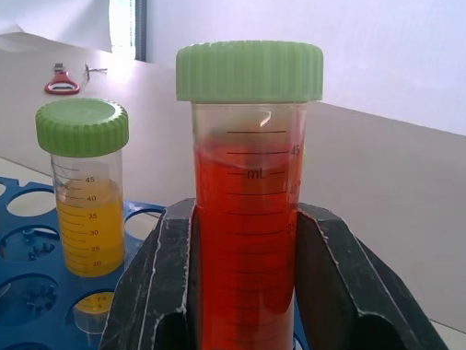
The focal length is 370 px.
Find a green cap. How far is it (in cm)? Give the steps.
Location: (77, 127)
Opposite edges: (36, 128), (127, 128)
Apparent size = 127 - 36 = 91 px
Real size: about 3.2 cm
Distance = focal length * real size / apparent size = 370 * 3.2 / 91 = 13.0 cm
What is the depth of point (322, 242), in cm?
7.3
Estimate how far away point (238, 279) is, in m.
0.08
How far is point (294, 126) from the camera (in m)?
0.08
